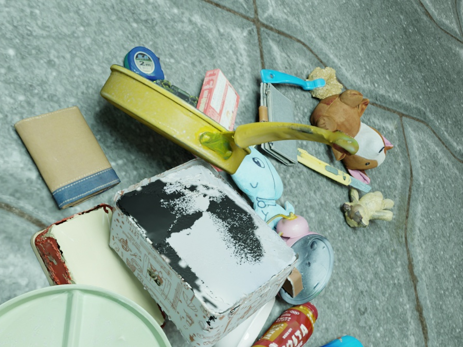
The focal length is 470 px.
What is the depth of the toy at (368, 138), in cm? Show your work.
Opposite edges: (316, 106), (369, 182)
Actual size ≈ 18.9 cm
Size in the image = √((369 − 316)² + (182 − 106)²) = 93 px
Depth = focal length × actual size ÷ size in the image = 470 × 18.9 ÷ 93 = 95.5 cm
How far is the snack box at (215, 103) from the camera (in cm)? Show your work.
Opposite edges: (207, 71), (231, 130)
Actual size ≈ 10.2 cm
Size in the image = √((231 − 207)² + (130 − 71)²) = 64 px
Depth = focal length × actual size ÷ size in the image = 470 × 10.2 ÷ 64 = 74.9 cm
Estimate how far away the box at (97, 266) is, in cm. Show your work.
Opposite edges: (100, 203), (160, 325)
Actual size ≈ 15.7 cm
Size in the image = √((160 − 100)² + (325 − 203)²) = 136 px
Depth = focal length × actual size ÷ size in the image = 470 × 15.7 ÷ 136 = 54.3 cm
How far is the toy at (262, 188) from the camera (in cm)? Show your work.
Opposite edges: (249, 147), (294, 209)
Actual size ≈ 12.7 cm
Size in the image = √((294 − 249)² + (209 − 147)²) = 77 px
Depth = focal length × actual size ÷ size in the image = 470 × 12.7 ÷ 77 = 77.5 cm
